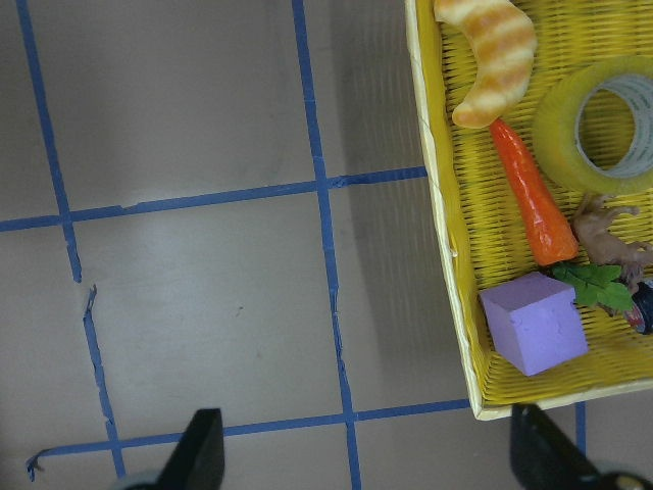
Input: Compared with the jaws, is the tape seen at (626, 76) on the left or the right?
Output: right
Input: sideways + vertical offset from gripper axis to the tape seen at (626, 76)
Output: 221 mm to the right, then 170 mm up
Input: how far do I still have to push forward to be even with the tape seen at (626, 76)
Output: 233 mm
